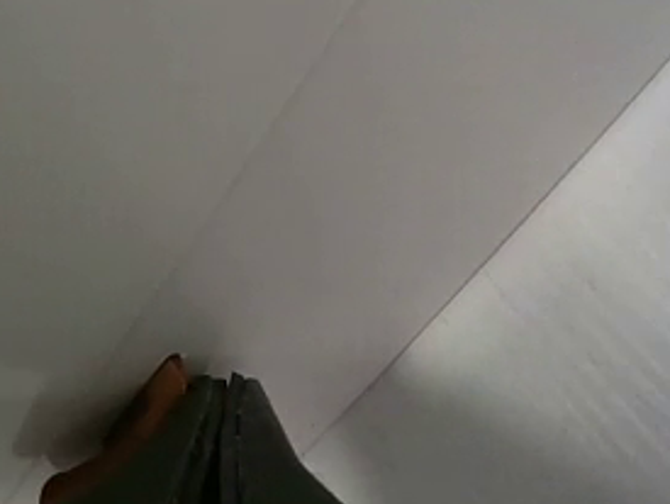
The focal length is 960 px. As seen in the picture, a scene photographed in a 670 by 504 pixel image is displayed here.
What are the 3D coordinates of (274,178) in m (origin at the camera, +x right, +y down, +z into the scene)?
(-0.008, -0.009, 0.119)

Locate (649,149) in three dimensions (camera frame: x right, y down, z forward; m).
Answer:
(0.048, -0.016, 0.151)

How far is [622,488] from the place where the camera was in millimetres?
155

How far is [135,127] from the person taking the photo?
0.10m

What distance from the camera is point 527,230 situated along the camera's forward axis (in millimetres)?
164

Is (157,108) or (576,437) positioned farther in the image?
(576,437)

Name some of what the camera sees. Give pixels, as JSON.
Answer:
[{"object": "brown knob", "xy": [149, 407]}]

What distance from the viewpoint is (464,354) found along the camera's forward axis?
172 mm

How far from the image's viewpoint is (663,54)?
14.7cm

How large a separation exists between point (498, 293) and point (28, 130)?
0.10 m

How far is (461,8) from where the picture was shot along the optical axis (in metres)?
0.12

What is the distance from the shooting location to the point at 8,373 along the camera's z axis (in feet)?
0.38

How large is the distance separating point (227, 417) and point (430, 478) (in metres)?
0.06

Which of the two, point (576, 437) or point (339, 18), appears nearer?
point (339, 18)

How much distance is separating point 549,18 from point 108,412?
81 millimetres

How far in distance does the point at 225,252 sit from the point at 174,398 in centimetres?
2.4

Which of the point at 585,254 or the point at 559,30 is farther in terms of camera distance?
the point at 585,254

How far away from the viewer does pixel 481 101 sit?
0.433 feet
